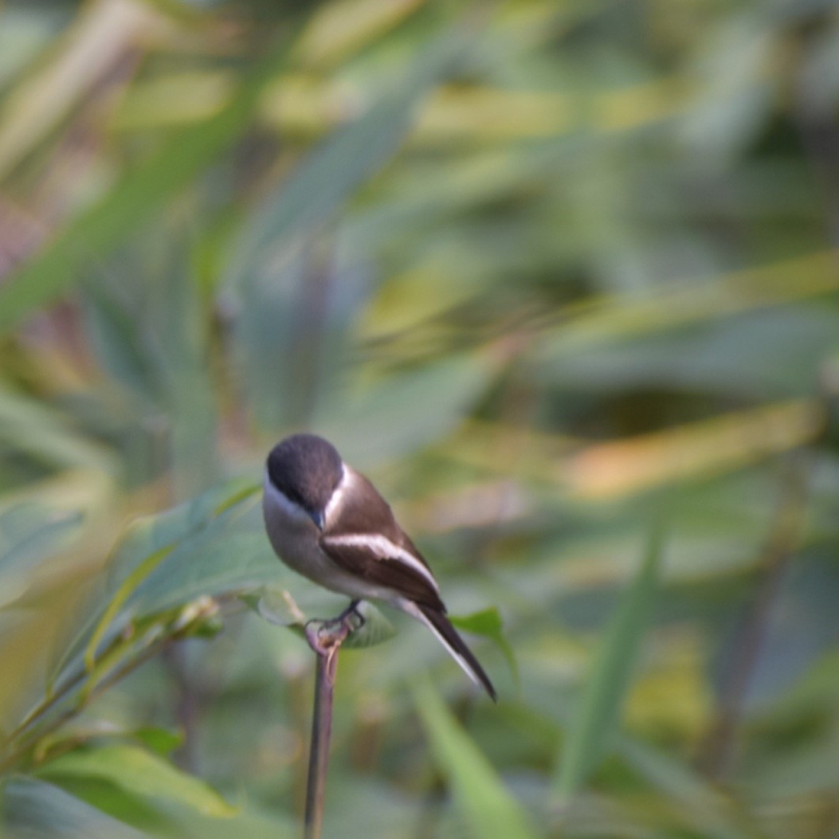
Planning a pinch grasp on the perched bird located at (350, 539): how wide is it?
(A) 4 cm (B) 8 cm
(A)
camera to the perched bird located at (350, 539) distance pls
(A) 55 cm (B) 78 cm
(B)
